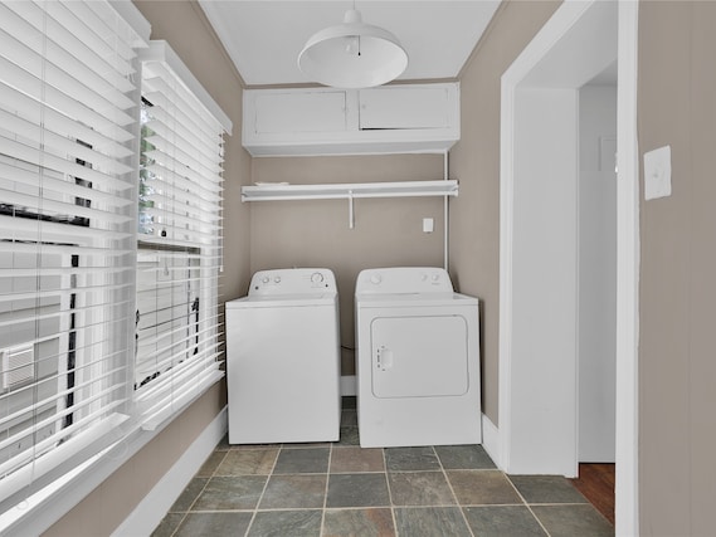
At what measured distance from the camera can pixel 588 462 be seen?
2157 millimetres

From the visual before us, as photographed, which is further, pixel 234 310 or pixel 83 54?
pixel 234 310

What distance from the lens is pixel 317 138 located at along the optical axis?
2892mm

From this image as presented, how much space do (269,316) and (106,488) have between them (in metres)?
1.16

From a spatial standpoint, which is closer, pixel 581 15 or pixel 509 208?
pixel 581 15

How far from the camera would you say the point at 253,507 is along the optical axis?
5.74 ft

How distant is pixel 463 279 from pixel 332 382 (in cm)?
117

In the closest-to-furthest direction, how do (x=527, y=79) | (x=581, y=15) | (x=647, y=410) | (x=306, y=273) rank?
(x=647, y=410)
(x=581, y=15)
(x=527, y=79)
(x=306, y=273)

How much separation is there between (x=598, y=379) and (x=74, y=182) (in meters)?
2.46

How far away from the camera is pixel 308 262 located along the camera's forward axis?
3199mm

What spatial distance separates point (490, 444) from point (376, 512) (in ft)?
2.73

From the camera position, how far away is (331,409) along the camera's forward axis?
235 cm

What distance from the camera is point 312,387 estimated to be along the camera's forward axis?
2.33 m

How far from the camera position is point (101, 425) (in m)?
1.29

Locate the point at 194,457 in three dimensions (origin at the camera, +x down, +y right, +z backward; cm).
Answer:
(95, -83, -201)

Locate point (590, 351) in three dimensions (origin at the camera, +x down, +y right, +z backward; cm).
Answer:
(44, 124, -215)

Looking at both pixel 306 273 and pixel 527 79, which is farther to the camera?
pixel 306 273

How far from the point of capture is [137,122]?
54.9 inches

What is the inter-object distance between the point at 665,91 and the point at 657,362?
694mm

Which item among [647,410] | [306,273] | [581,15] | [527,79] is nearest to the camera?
[647,410]

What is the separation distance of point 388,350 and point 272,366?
2.23 feet

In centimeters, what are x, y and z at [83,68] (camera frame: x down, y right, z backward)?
(-58, -80, -115)

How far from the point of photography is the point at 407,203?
3.20 meters
